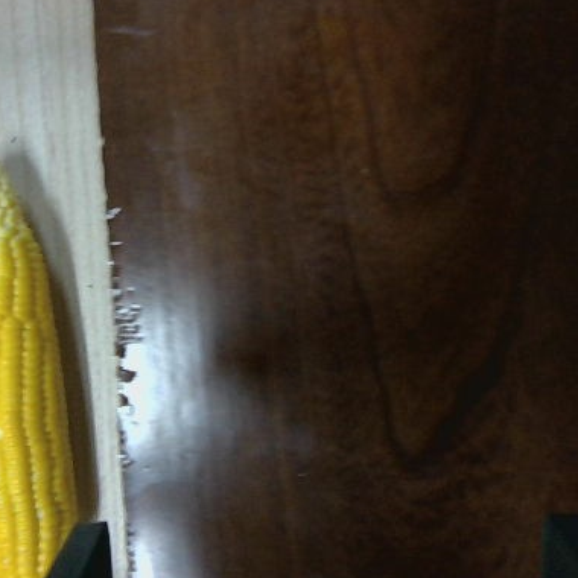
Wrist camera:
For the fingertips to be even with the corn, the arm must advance 125 millimeters.
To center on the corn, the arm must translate left.
